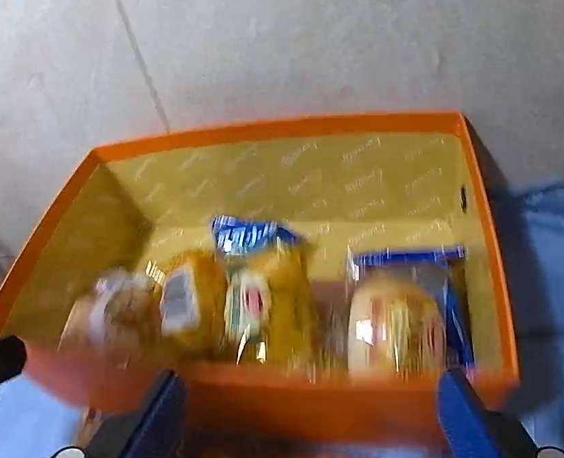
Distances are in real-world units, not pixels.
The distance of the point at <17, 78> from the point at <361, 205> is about 368 mm.
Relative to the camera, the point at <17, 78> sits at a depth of 346 mm.
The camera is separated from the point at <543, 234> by 317 mm.
